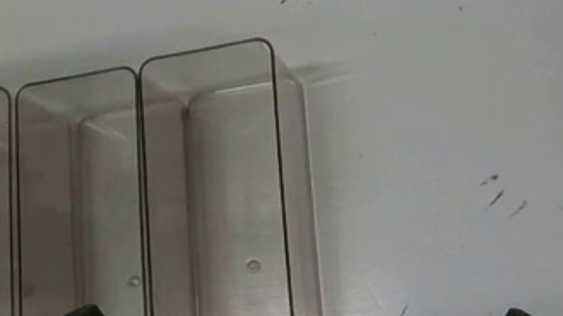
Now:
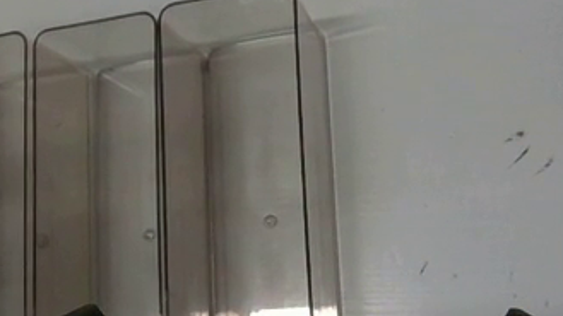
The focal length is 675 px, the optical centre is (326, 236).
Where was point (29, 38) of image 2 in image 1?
[12, 93]
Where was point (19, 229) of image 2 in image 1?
[4, 278]
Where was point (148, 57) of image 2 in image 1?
[129, 106]
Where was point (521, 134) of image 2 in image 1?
[495, 177]
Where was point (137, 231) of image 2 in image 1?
[122, 278]
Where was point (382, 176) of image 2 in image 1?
[362, 220]
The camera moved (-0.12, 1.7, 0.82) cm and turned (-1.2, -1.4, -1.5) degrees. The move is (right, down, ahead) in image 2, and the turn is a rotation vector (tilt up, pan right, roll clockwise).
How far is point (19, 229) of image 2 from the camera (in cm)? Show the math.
Same point in image 1: (4, 278)
Lens distortion: small
Corrected for the turn = (4, 278) rotated by (1.2, 1.4, 1.5) degrees = (24, 255)
Shift in y = 255 − 229 = 26 px
Pixels from centre = 255 − 236 = 19 px
Depth = (focal length × move down − pixels from centre × move ahead) ÷ shift = (675 × 1.7 − 19 × 0.82) ÷ 26 = (1147.5 − 15.58) ÷ 26 = 1131.92 ÷ 26 = 43.5 cm
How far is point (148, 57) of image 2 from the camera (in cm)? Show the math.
Same point in image 1: (129, 106)
Lens distortion: small
Corrected for the turn = (129, 106) rotated by (1.2, 1.4, 1.5) degrees = (150, 87)
Shift in y = 87 − 57 = 30 px
Pixels from centre = 87 − 236 = -149 px
Depth = (focal length × move down − pixels from centre × move ahead) ÷ shift = (675 × 1.7 − (-149) × 0.82) ÷ 30 = (1147.5 − (-122.18)) ÷ 30 = 1269.68 ÷ 30 = 42.3 cm
